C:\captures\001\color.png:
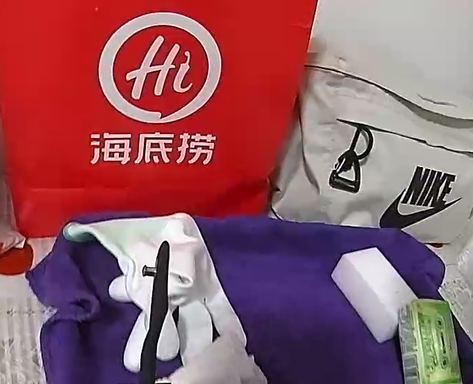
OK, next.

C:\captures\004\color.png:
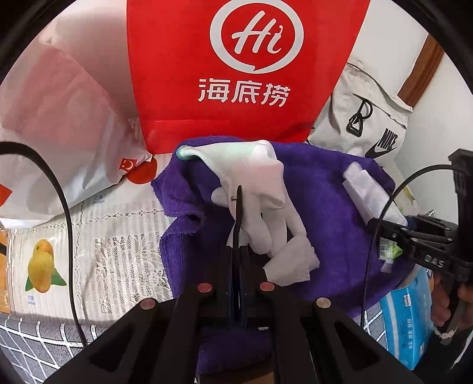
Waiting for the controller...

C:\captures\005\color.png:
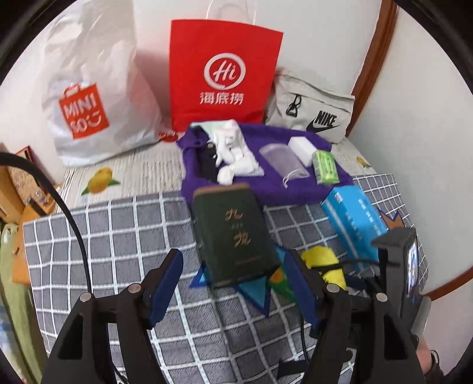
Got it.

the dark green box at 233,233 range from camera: 20.0 centimeters.
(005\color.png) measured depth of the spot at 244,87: 33.7 centimeters.
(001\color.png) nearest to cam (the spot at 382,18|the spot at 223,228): The spot at 223,228.
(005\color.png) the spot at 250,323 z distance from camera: 19.4 centimeters.
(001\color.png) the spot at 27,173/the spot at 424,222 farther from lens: The spot at 424,222.
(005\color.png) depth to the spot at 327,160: 35.1 centimeters.
